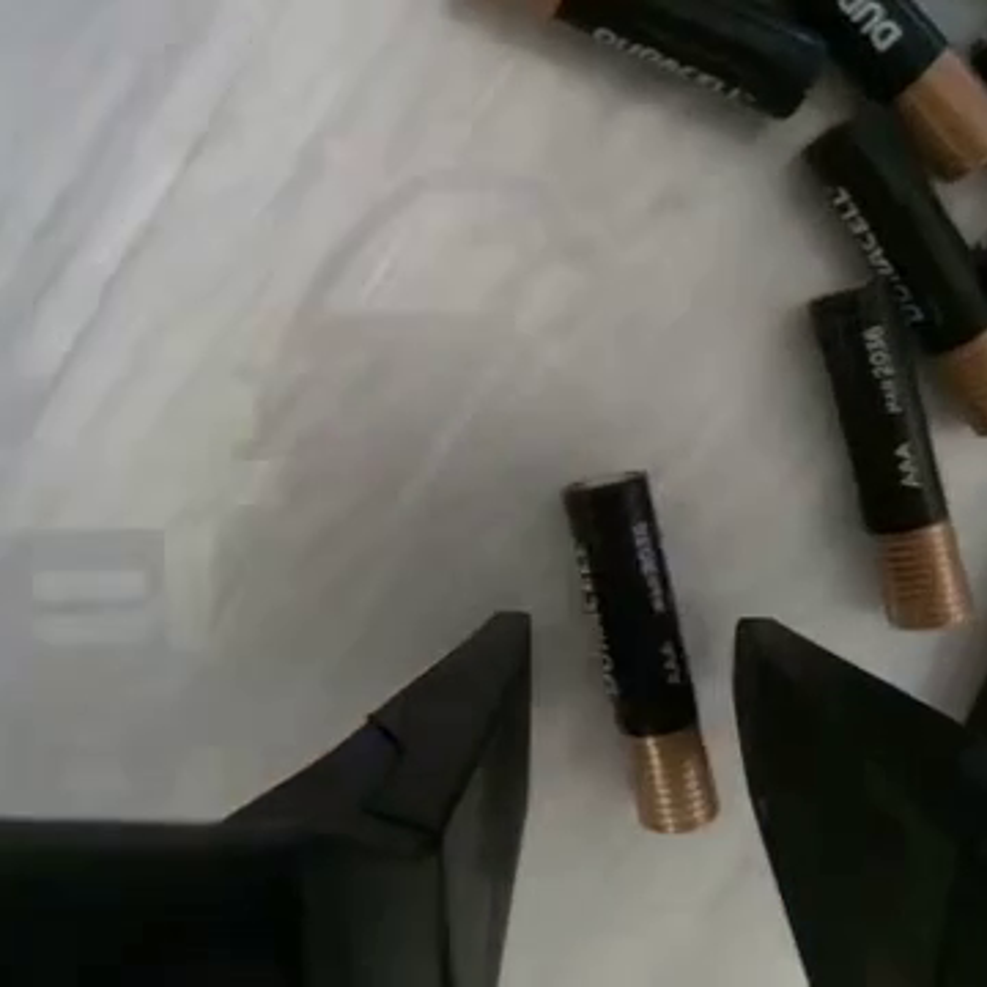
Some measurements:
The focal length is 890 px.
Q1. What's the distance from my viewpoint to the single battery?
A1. roughly 10 cm

